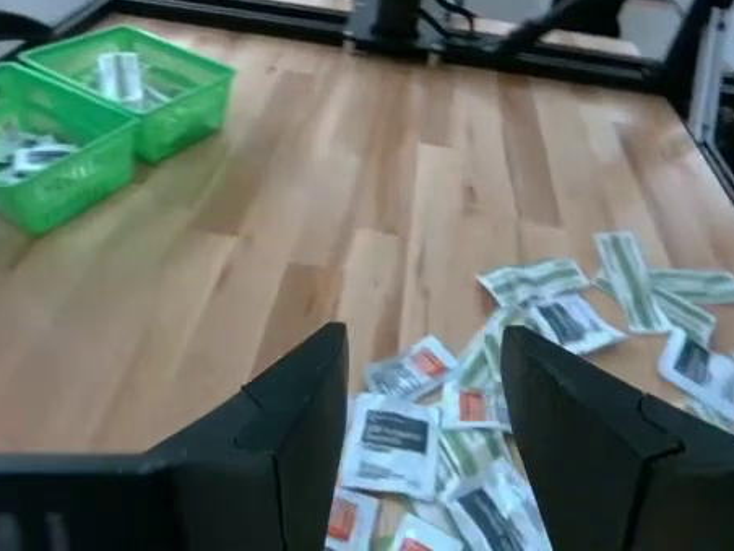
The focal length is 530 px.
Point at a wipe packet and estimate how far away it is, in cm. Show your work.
Pixel: (390, 460)
Endpoints: (386, 491), (401, 400)
Span in the image = √((401 - 386)² + (491 - 400)²) = 92 px
Actual span ≈ 5.3 cm
Depth = focal length · actual span / span in the image = 530 · 5.3 / 92 = 30.5 cm
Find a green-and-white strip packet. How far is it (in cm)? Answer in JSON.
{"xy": [708, 288], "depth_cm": 41.9}
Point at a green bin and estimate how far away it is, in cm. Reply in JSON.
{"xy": [0, 96], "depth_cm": 44.0}
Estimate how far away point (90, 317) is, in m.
0.334
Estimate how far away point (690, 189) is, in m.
0.524
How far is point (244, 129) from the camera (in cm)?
51.1
